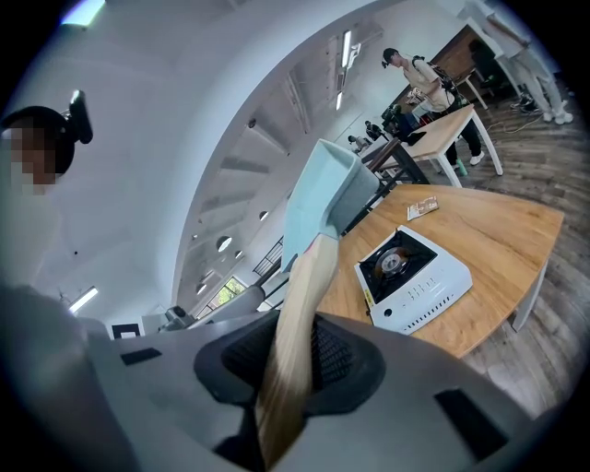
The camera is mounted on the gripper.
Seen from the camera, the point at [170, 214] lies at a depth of 140.1 cm.
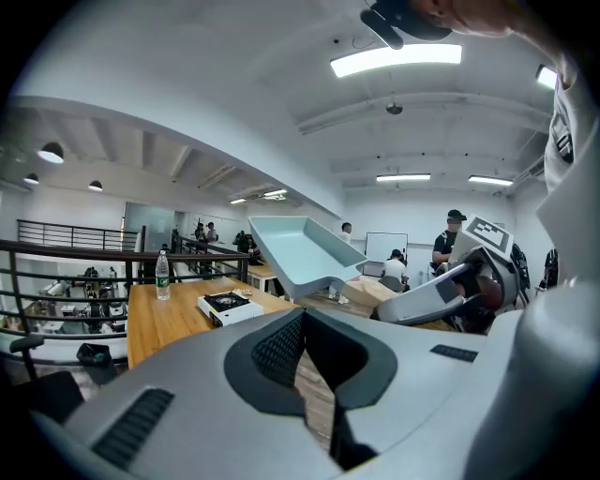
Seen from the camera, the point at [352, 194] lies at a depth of 449.9 cm.
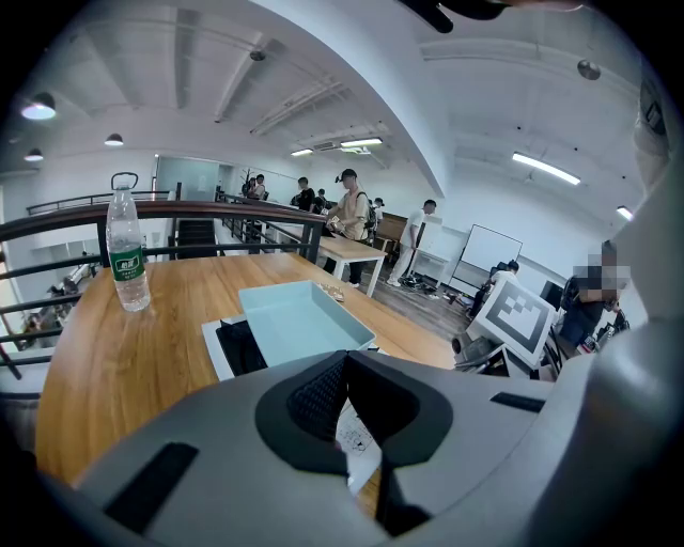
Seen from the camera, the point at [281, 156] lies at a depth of 508.7 cm.
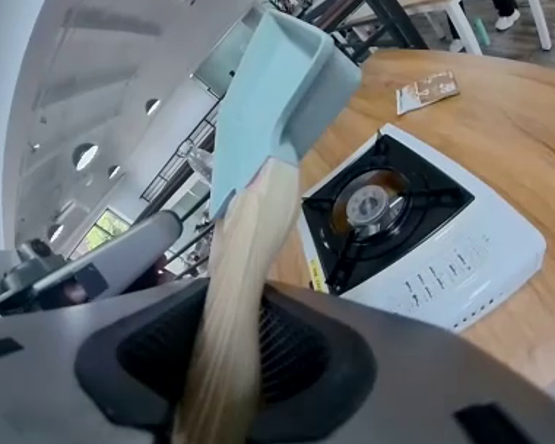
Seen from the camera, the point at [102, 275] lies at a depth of 10.1 cm.
